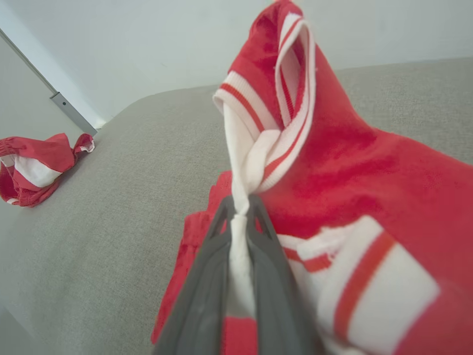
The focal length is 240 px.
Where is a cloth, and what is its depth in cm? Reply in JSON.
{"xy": [35, 160], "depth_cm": 39.4}
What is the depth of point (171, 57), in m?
0.66
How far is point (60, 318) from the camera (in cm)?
25.1
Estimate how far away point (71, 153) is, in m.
0.46
